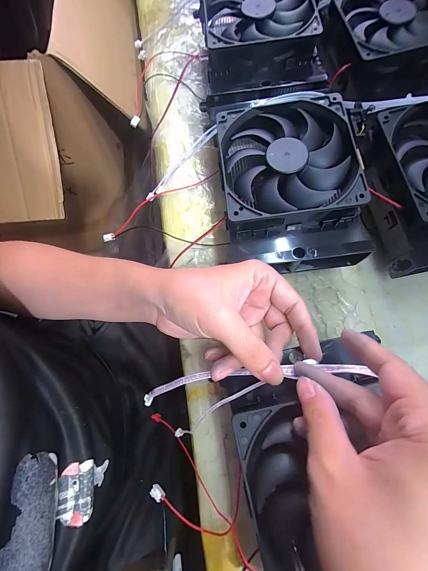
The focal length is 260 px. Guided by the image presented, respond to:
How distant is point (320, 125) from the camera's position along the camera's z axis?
9.87 inches

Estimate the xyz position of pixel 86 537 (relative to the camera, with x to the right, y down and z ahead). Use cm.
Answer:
(-16.7, 33.1, 34.5)

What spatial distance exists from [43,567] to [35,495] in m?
0.045

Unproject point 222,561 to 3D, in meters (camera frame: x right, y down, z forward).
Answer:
(0.007, 0.237, 0.225)

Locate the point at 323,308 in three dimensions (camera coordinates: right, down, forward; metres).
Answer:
(0.120, 0.025, 0.288)

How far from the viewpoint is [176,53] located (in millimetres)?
388

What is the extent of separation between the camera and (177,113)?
0.363 metres

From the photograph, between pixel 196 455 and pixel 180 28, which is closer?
pixel 196 455

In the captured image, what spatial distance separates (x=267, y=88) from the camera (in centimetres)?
28.8

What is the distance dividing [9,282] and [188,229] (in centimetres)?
19.5

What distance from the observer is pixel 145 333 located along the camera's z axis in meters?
0.482

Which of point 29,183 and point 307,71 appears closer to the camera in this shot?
point 307,71

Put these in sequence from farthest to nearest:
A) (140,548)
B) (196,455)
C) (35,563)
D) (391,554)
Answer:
(140,548)
(196,455)
(35,563)
(391,554)

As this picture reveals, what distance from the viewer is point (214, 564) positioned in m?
0.225

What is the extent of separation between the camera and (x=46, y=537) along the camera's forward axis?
0.189m

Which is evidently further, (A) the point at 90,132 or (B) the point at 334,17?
(A) the point at 90,132

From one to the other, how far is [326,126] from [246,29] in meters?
0.155

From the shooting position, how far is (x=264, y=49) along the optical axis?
281 mm

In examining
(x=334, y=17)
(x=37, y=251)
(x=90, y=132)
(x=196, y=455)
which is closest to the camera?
(x=196, y=455)

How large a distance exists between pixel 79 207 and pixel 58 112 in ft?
0.810

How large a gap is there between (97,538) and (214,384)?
1.004 feet

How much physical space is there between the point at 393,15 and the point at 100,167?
490 mm

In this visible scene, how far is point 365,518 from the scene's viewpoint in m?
0.105
